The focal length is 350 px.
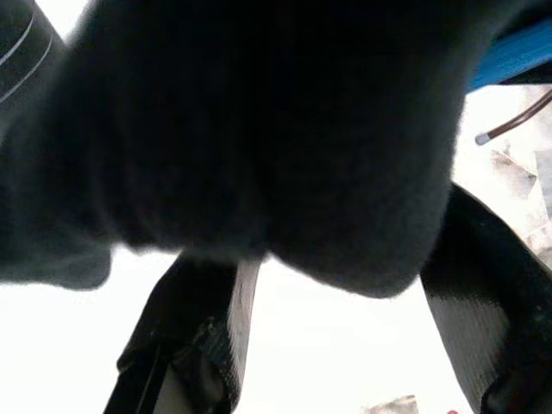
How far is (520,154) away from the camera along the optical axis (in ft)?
3.037

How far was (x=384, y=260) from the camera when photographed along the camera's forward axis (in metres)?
0.062

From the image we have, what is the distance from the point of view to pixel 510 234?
64 mm

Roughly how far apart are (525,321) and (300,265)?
0.036 meters

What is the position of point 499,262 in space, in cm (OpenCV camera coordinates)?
(3.9, 1.0, 6.0)

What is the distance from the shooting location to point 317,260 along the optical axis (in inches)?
2.37

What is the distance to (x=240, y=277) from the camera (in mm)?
66

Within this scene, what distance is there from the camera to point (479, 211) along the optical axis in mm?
67

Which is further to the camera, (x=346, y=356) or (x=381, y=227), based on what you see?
(x=346, y=356)

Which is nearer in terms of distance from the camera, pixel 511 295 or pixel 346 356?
pixel 511 295

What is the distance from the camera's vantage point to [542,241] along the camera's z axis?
1025 millimetres

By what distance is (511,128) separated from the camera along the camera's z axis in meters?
0.873

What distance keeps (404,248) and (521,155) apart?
42.66 inches

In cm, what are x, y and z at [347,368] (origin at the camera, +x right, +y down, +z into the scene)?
(17.6, 40.9, 86.0)

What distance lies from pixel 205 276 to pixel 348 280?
2.6 centimetres

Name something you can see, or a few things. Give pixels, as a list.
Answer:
- dark cloth (258, 128)

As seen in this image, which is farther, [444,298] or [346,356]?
[346,356]
